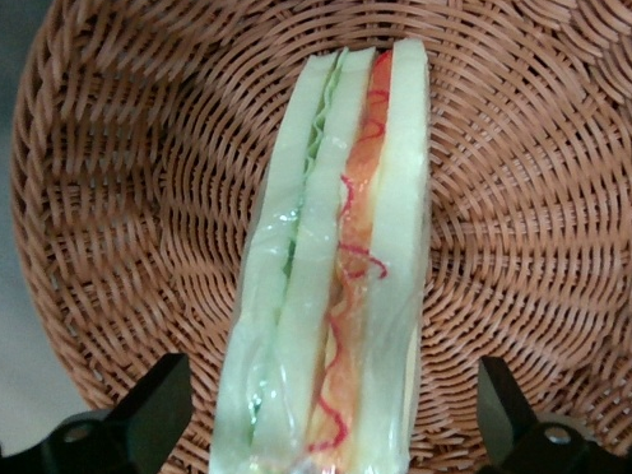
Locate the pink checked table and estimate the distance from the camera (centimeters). Not in this picture
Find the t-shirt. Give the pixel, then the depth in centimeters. No t-shirt visible
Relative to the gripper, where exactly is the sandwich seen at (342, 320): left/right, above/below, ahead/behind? Right 0.3 centimeters, then up 2.9 centimeters, then back 2.9 centimeters
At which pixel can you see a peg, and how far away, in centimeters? Peg not visible
